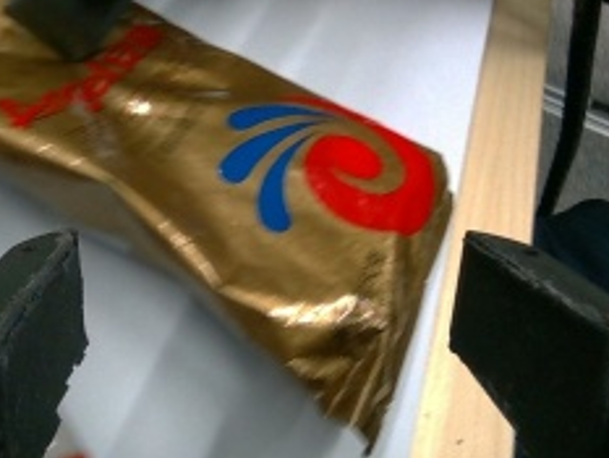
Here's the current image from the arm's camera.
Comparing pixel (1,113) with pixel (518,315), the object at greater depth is pixel (1,113).
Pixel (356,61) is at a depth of 22.3 cm.
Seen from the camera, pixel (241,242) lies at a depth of 12.5 cm.
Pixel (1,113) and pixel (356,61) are 13.9 cm apart.
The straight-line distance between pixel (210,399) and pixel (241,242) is 4.3 cm.
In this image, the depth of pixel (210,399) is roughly 13.9 cm.
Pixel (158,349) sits 14.1 cm from the camera.
